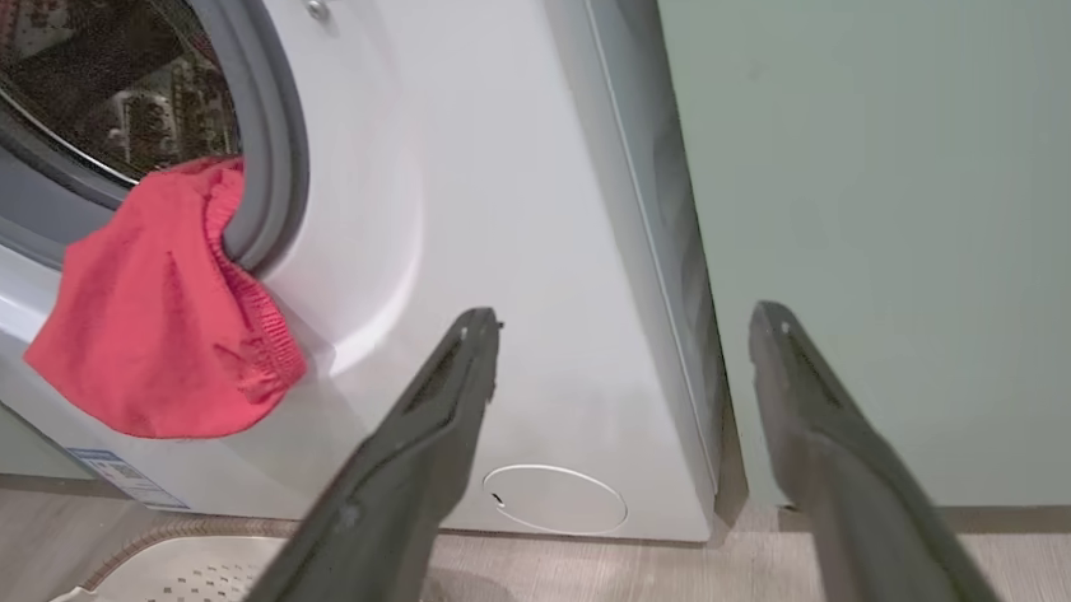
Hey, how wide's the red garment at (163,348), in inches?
5.5 inches
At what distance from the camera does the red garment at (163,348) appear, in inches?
14.5 inches
